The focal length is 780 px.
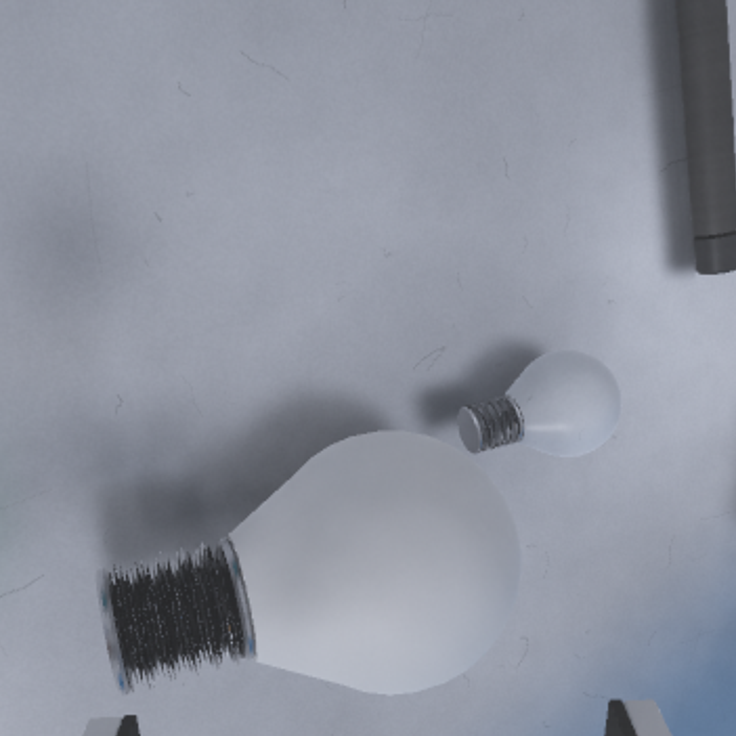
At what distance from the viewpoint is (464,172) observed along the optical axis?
19.1 centimetres

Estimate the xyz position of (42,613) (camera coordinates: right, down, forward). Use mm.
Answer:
(-72, 54, 171)

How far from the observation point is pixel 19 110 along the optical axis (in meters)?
0.158

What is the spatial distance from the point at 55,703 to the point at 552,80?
187 mm

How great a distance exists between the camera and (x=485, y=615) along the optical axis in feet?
0.479

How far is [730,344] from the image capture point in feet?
0.739

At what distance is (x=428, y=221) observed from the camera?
189 millimetres

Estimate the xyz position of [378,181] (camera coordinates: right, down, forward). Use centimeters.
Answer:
(0.3, -4.2, 18.4)

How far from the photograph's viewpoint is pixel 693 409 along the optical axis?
0.735 feet

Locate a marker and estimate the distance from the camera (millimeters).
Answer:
(705, 63), 197 millimeters

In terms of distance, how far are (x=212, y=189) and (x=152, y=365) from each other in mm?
40

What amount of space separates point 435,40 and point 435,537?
0.371 feet

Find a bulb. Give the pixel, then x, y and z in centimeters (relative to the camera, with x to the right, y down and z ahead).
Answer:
(336,575), at (-0.6, 3.8, 14.1)

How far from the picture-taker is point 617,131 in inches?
8.00

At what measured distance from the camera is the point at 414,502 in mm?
145
